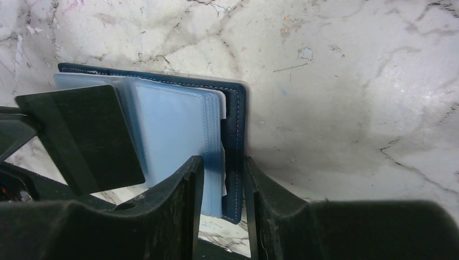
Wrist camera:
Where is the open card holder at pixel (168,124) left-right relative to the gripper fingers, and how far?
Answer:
0.036m left
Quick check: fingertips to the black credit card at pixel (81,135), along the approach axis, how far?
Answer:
0.017m
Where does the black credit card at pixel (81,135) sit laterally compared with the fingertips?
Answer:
0.095m left
